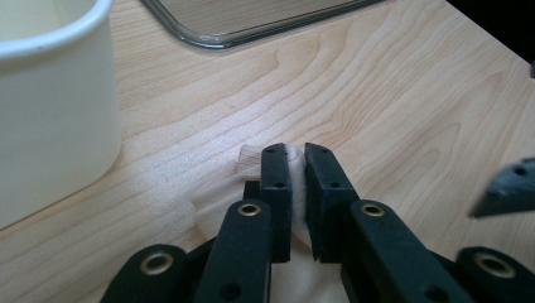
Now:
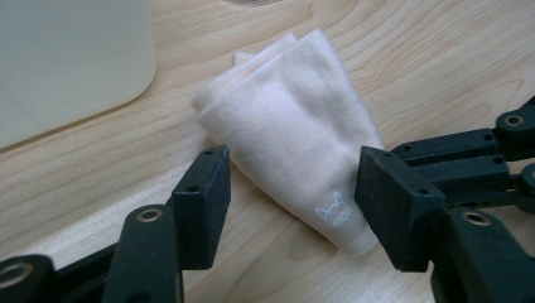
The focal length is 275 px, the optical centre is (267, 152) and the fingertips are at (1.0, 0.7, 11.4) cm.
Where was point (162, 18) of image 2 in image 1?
[122, 73]
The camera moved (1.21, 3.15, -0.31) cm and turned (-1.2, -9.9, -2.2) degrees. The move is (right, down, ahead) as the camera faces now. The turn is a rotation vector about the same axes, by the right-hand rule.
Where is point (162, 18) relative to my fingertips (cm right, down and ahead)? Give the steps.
Match in image 1: (122, 73)
Lens distortion: small
Corrected for the turn = (122, 73) rotated by (1.2, 9.9, 2.2) degrees = (180, 68)
Disparity in y = 68 − 18 = 50 px
Pixels from centre = 68 − 152 = -84 px
Depth = (focal length × move down − pixels from centre × move ahead) / disparity = (275 × 3.15 − (-84) × (-0.31)) / 50 = (866.25 − 26.04) / 50 = 840.21 / 50 = 16.8 cm
Right of the camera = (x − centre x) × depth / focal length = (162 − 267) × 16.8 / 275 = -6.4 cm
Down from the camera = (y − centre y) × depth / focal length = (18 − 152) × 16.8 / 275 = -8.2 cm
Offset = (right, down, depth) − fingertips = (-6.4, -8.2, 16.8) − (1.0, 0.7, 11.4) = (-7.4, -8.9, 5.4) cm
Between the fingers? no
